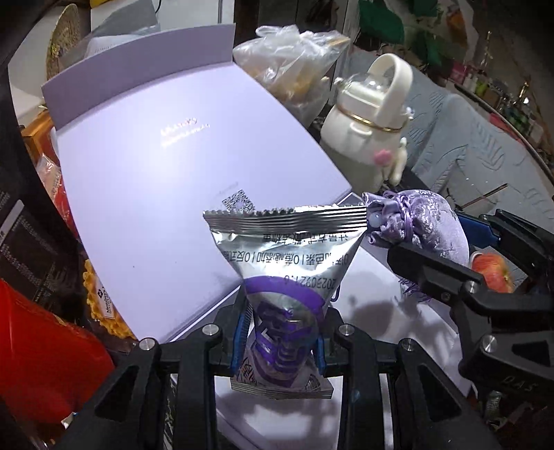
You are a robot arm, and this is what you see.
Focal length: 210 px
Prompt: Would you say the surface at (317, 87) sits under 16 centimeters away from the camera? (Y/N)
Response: N

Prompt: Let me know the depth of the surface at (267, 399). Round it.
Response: Around 13 centimeters

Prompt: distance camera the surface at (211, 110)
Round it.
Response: Around 16 centimeters

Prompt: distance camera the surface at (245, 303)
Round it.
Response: Around 9 centimeters

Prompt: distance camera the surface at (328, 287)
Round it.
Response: Around 7 centimeters

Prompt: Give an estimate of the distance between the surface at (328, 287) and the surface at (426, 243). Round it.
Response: Around 6 centimeters

